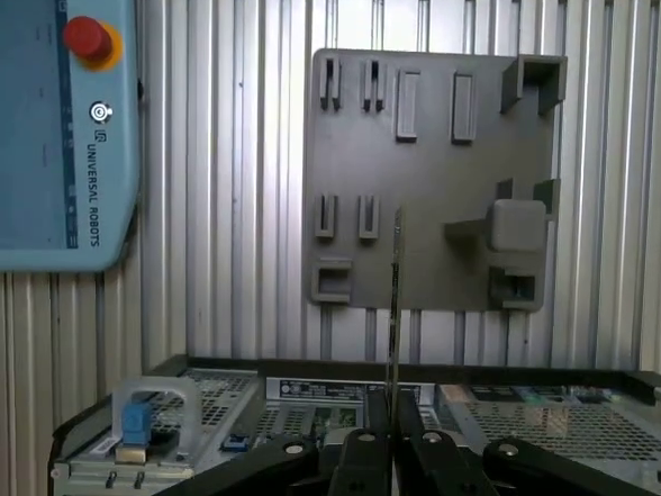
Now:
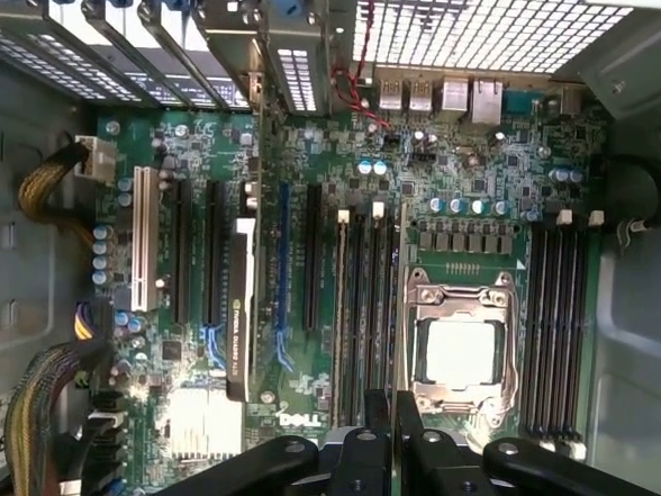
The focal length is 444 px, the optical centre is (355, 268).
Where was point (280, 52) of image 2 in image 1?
hidden
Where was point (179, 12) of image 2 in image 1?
hidden
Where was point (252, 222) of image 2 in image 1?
out of view
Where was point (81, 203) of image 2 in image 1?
hidden
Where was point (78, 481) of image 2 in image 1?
out of view
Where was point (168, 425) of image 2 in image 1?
out of view
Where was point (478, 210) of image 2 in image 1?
hidden
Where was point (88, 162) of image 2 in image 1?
hidden
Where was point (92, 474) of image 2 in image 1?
out of view
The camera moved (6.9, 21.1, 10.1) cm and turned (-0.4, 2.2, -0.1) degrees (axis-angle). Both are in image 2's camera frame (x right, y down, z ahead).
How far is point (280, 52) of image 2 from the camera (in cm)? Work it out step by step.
Same point in image 1: hidden, so can't triangulate
Estimated depth ≈ 18.2 cm
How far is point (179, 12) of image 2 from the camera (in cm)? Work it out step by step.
Same point in image 1: hidden, so can't triangulate
Estimated depth ≈ 16.2 cm
